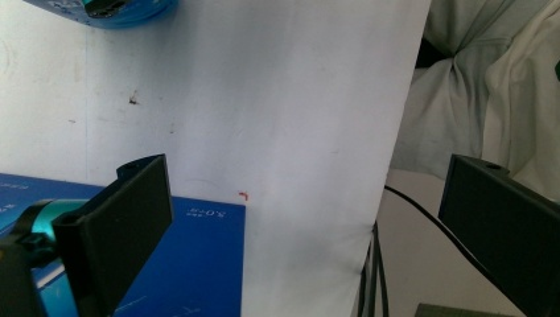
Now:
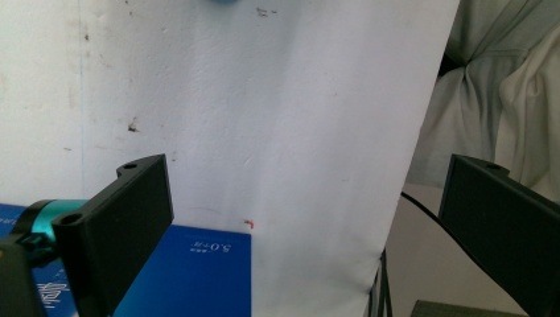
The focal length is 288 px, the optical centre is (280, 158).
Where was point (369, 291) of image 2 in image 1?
[361, 270]
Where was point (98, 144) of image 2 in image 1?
[101, 116]
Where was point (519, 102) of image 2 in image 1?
[503, 87]
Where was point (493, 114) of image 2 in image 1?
[480, 100]
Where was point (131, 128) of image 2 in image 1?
[132, 101]
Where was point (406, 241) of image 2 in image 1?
[405, 241]
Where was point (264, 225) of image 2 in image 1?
[258, 196]
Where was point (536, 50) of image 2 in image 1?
[518, 38]
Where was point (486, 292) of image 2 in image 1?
[489, 295]
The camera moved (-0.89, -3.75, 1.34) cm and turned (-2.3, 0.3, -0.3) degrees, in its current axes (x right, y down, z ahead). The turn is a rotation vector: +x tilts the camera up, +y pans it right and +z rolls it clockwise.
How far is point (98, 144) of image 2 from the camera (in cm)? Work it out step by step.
Same point in image 1: (101, 116)
Lens distortion: small
Without the rotation = (101, 116) rotated by (2.3, -0.3, 0.3) degrees = (98, 103)
Parallax in y = 103 - 144 = -41 px
Pixels from centre = 103 - 158 = -55 px
Depth = (focal length * move down - pixels from centre * move ahead) / parallax = (288 * (-3.75) - (-55) * 1.34) / (-41) = (-1080 - (-73.7)) / (-41) = -1006.3 / (-41) = 24.5 cm
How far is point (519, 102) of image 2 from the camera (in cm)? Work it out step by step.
Same point in image 1: (503, 87)
Lens distortion: small
Without the rotation = (503, 87) rotated by (2.3, -0.3, 0.3) degrees = (503, 76)
Parallax in y = 76 - 102 = -26 px
Pixels from centre = 76 - 158 = -82 px
Depth = (focal length * move down - pixels from centre * move ahead) / parallax = (288 * (-3.75) - (-82) * 1.34) / (-26) = (-1080 - (-109.88)) / (-26) = -970.12 / (-26) = 37.3 cm
